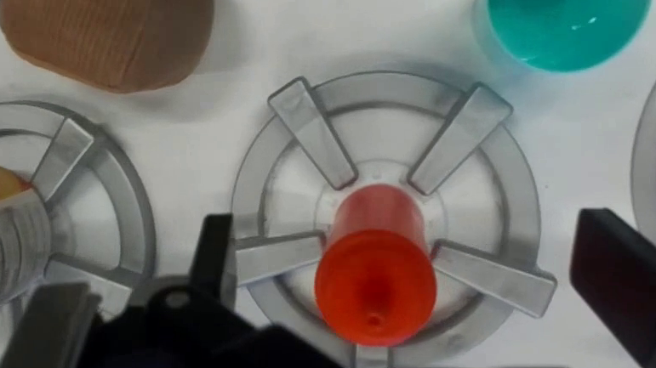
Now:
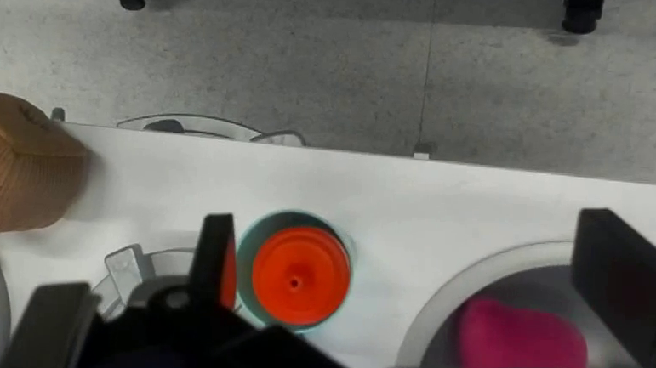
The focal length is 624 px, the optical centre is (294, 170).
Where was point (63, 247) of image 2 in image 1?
[199, 108]
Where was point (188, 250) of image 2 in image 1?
[358, 76]
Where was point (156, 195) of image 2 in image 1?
[299, 21]
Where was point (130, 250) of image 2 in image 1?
[299, 83]
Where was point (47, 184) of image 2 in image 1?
[187, 18]
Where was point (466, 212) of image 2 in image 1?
out of view
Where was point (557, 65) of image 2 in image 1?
out of view
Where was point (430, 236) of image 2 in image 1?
out of view
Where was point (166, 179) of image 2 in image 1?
out of view
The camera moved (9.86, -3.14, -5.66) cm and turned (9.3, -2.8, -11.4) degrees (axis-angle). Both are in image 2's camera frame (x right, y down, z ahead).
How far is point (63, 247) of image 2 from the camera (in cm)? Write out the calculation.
Match in image 1: (199, 108)
Lens distortion: small
Corrected for the turn = (199, 108) rotated by (-9.3, 2.8, 11.4) degrees = (234, 195)
Disparity in x = 234 - 63 = 171 px
Pixels from centre = 234 - 294 = -60 px
Depth = (focal length × move right - pixels from centre × move ahead) / disparity = (624 × 9.86 - (-60) × (-5.66)) / 171 = (6152.64 - 339.6) / 171 = 5813.04 / 171 = 34.0 cm
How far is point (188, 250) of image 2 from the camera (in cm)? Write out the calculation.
Match in image 1: (358, 76)
Lens distortion: small
Corrected for the turn = (358, 76) rotated by (-9.3, 2.8, 11.4) degrees = (395, 195)
Disparity in x = 395 - 188 = 207 px
Pixels from centre = 395 - 294 = 101 px
Depth = (focal length × move right - pixels from centre × move ahead) / disparity = (624 × 9.86 - 101 × (-5.66)) / 207 = (6152.64 - (-571.66)) / 207 = 6724.3 / 207 = 32.5 cm
